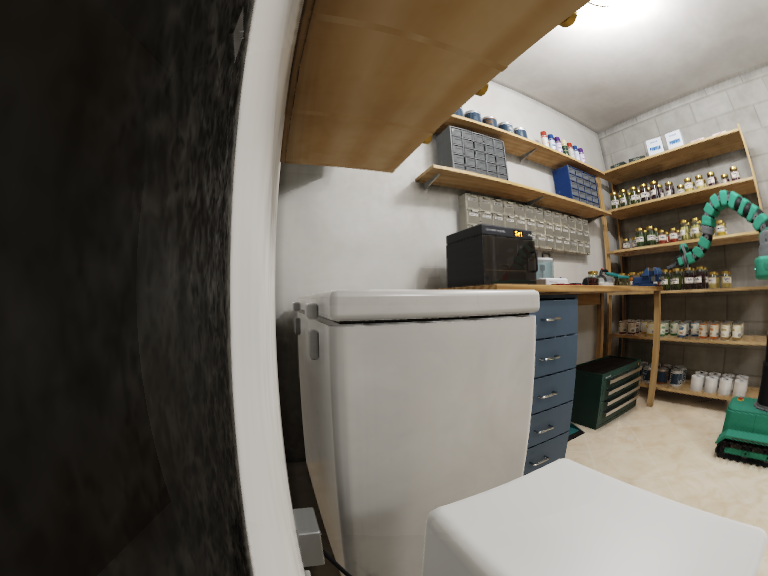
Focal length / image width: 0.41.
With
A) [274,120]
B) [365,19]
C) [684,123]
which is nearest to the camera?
[274,120]

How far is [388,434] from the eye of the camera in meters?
0.577

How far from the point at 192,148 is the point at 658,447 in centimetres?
214.3

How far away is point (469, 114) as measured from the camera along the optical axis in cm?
167.3

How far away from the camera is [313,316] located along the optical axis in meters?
0.692

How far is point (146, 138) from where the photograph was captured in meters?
0.190

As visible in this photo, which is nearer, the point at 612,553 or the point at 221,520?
the point at 612,553

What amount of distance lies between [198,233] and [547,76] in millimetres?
2535

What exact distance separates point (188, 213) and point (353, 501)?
604 millimetres

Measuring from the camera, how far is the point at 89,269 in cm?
13.1

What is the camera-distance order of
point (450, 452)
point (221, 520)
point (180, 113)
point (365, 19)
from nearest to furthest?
point (365, 19) < point (180, 113) < point (221, 520) < point (450, 452)

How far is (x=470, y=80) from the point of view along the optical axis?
0.203 meters

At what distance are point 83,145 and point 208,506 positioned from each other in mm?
445

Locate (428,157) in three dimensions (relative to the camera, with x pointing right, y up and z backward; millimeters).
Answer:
(259, 761, -1720)

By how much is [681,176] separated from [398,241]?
2483mm

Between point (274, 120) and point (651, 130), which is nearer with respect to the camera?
point (274, 120)

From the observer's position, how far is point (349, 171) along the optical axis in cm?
155.7

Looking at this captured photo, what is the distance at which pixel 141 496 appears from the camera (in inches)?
5.98

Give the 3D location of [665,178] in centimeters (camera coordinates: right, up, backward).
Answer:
(240.7, 93.6, -181.7)

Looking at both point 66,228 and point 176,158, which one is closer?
point 66,228

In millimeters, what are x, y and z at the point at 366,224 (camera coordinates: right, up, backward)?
(-89, 322, -1577)

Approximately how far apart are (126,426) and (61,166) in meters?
0.179

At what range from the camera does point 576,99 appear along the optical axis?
197.9cm
